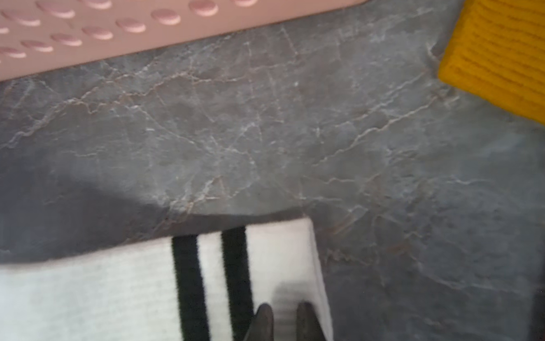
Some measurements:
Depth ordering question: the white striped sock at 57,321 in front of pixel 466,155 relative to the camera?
Nope

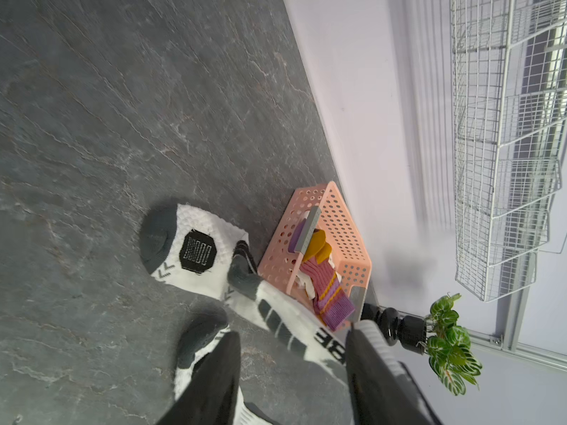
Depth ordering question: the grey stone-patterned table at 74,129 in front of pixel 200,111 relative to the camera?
Yep

